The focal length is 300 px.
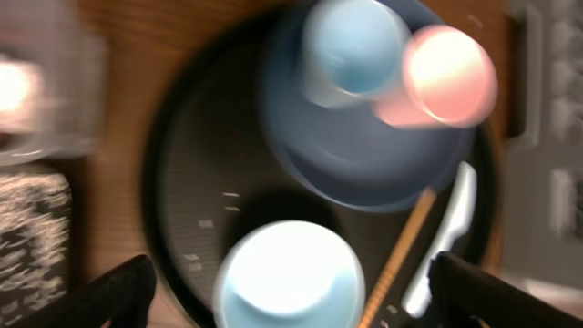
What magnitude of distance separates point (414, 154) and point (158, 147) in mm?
245

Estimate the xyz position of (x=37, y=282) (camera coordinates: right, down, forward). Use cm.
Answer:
(-21.0, 9.7, 24.0)

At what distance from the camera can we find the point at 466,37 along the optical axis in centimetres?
23.5

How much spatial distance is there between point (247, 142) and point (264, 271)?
4.83 inches

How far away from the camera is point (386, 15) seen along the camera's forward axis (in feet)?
0.745

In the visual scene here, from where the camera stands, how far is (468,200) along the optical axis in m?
0.327

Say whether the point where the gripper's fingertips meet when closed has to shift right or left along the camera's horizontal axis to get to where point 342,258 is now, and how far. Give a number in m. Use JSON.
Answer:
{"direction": "right", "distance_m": 0.045}

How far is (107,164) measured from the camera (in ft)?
0.853

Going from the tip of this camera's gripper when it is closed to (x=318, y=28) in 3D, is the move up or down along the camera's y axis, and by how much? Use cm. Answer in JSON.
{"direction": "up", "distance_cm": 14.2}

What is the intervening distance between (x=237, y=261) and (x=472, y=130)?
0.285 meters

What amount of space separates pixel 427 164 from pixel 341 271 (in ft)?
0.430

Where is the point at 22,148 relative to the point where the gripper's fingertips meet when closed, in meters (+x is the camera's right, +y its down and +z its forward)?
(-0.154, -0.043, 0.072)

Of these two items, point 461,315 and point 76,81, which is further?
point 76,81

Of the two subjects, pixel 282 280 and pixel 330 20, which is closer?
pixel 330 20

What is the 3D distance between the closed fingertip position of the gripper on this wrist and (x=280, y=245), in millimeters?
191

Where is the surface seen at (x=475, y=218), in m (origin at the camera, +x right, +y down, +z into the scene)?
(0.203, 0.060, 0.328)

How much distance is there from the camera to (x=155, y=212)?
262 mm

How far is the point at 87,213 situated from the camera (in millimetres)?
255

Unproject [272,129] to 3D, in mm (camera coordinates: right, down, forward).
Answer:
(-19, -32, 269)

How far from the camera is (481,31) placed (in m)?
0.347

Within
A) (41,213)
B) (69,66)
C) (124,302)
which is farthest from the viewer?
(41,213)

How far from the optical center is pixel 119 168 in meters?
0.262

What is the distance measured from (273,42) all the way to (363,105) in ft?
0.364

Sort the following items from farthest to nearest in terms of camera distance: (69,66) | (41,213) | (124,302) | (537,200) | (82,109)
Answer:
(537,200) > (41,213) > (82,109) > (69,66) > (124,302)

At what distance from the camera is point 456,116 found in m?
0.231

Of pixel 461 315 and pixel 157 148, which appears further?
pixel 157 148
